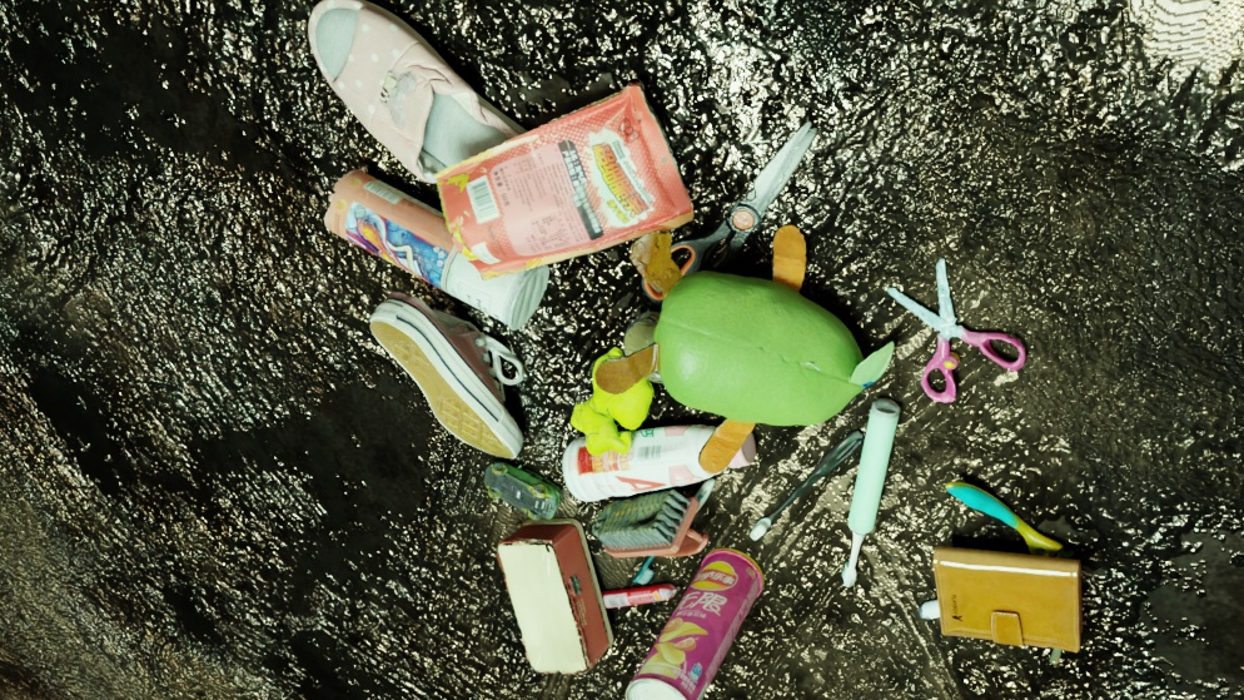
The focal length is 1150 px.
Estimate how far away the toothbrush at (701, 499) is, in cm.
123.8
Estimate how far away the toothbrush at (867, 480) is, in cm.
110.6
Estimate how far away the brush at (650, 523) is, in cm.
120.5
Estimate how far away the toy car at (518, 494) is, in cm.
127.5
